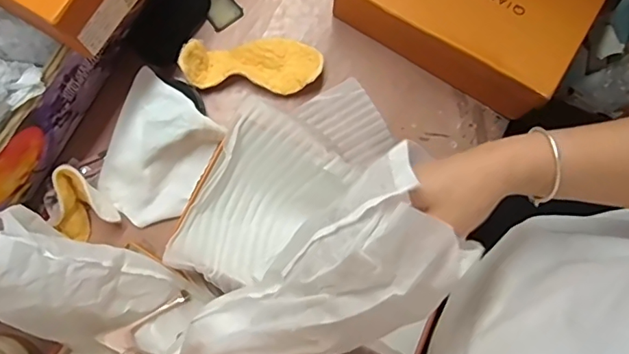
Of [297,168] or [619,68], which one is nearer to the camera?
[297,168]

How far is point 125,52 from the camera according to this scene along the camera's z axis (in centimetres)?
64.6

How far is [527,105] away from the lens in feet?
1.988

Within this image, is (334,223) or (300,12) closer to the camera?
(334,223)

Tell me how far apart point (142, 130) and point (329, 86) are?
24.9 cm

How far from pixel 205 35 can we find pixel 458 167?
443 millimetres

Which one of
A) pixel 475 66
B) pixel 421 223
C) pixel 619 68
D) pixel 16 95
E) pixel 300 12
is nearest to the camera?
pixel 421 223

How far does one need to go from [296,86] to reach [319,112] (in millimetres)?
45

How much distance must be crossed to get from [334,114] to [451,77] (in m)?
0.162

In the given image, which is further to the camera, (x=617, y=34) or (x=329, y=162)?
(x=617, y=34)

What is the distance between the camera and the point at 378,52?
0.686 m

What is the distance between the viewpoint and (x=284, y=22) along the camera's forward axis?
2.223ft

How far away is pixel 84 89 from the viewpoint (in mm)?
595

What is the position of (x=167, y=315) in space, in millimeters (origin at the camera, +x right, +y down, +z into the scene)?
(-171, 158, 594)

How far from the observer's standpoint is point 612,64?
1.067m

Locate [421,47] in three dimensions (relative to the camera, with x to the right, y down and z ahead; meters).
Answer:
(0.132, -0.162, 0.616)

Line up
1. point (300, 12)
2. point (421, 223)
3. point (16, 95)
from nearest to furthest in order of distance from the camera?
point (421, 223)
point (16, 95)
point (300, 12)

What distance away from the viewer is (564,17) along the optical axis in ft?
1.904

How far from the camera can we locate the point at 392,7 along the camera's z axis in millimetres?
588

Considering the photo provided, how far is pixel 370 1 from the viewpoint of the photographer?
0.595 metres

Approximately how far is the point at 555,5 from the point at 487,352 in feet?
1.346

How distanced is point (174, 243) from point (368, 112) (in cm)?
29.1

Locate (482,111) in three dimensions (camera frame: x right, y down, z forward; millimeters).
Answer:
(222, -89, 667)
